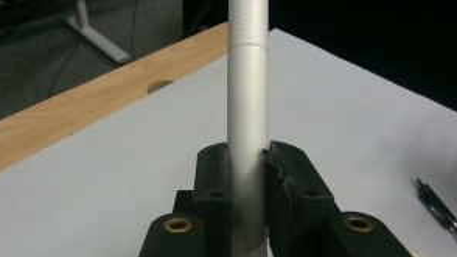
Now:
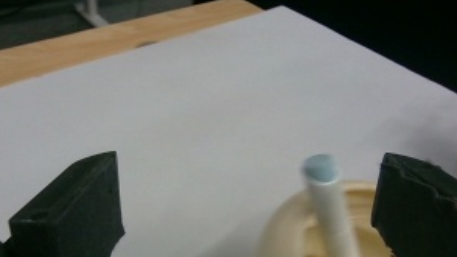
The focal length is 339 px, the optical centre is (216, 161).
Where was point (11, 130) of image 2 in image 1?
[59, 191]
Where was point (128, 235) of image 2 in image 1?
out of view
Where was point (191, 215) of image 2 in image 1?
hidden
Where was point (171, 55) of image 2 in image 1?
[182, 97]
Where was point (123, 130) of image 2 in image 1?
[153, 180]
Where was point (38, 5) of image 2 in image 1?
[30, 22]
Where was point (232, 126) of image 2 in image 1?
hidden
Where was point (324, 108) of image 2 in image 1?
[323, 136]
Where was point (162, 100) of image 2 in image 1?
[181, 146]
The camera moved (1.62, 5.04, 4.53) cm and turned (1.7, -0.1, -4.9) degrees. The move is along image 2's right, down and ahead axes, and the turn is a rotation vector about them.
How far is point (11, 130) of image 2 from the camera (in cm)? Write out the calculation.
In image 1: (59, 191)
Lens distortion: small
Without the rotation = (59, 191) rotated by (-1.7, 0.1, 4.9) degrees = (57, 188)
Shift in y = 188 - 130 = 58 px
Pixels from centre = 188 - 161 = 27 px
Depth = (focal length × move down - pixels from centre × move ahead) / shift = (339 × 5.04 - 27 × 4.53) / 58 = (1708.56 - 122.31) / 58 = 1586.25 / 58 = 27.3 cm
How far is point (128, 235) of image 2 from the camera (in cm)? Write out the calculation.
In image 1: out of view, so can't triangulate
Depth ≈ 22.2 cm
